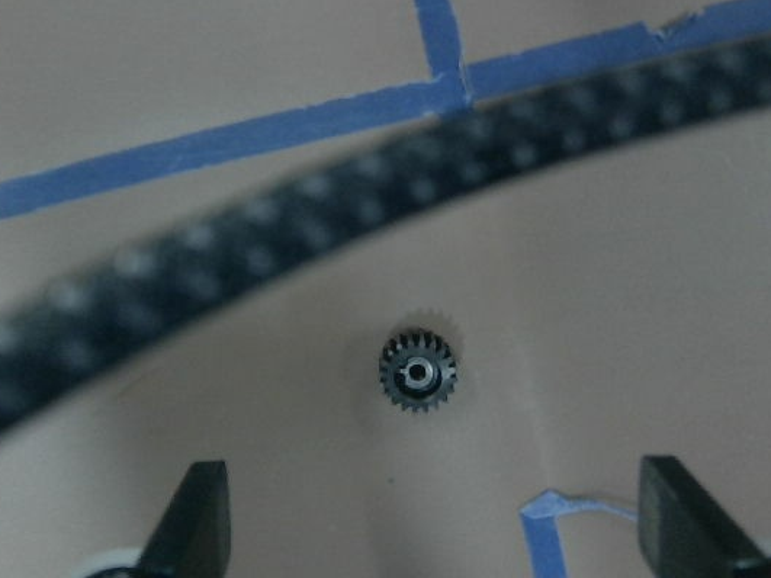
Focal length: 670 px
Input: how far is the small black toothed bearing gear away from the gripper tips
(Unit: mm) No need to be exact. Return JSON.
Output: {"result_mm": 36}
